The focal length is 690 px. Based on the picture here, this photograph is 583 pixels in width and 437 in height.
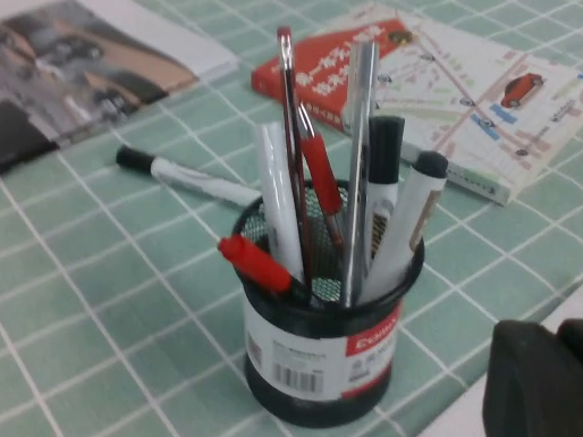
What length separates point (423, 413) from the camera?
1.194 ft

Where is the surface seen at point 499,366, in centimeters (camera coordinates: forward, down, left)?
(10.7, 2.3, -3.2)

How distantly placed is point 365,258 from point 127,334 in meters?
0.175

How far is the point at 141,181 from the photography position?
1.645 feet

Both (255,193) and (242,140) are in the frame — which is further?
(242,140)

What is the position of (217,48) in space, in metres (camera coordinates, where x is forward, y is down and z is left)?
(0.619, -0.153, 0.067)

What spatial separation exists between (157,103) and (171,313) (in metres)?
0.223

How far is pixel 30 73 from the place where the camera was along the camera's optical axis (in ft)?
1.914

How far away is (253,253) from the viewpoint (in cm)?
26.7

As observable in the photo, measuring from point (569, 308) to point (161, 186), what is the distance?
283 millimetres

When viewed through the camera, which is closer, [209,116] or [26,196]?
[26,196]

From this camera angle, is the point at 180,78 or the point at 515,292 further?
the point at 180,78

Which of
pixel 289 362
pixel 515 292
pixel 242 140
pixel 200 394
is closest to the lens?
pixel 289 362

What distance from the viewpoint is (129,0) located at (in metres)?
0.682

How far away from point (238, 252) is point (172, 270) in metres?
0.186

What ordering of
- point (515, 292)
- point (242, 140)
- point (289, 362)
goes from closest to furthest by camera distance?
point (289, 362)
point (515, 292)
point (242, 140)

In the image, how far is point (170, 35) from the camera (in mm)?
632

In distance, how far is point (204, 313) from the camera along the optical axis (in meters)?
0.415

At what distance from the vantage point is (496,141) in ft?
1.643

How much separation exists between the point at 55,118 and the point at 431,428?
1.205 ft

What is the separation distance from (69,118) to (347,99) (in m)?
0.218

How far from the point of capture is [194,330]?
40.5cm

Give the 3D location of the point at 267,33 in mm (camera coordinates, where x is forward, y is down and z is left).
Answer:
(654, -175, 23)
